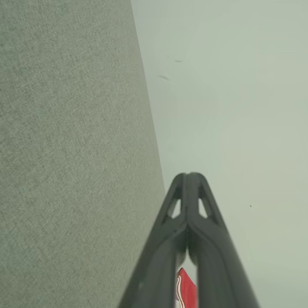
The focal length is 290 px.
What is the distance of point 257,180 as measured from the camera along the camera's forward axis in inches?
26.95

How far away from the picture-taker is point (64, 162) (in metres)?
0.230

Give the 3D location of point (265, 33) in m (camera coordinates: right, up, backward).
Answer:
(0.206, 0.224, -0.497)

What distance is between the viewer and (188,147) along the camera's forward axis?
26.39 inches

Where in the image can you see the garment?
[187,305]

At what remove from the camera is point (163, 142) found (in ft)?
2.204

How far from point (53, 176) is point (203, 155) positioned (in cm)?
49.8

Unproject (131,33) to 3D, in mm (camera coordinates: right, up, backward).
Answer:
(-29, 166, -389)

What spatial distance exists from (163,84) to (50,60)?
401 millimetres

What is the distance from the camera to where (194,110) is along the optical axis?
2.020 ft

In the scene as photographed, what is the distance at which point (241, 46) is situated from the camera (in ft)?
1.707

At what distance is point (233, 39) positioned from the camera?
1.694 ft

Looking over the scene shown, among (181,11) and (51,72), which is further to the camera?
(181,11)

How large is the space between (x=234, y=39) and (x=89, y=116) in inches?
14.70

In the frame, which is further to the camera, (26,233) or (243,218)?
(243,218)

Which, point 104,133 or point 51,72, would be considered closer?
point 51,72

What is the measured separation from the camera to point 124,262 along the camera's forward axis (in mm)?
341

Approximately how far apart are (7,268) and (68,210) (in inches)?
2.47
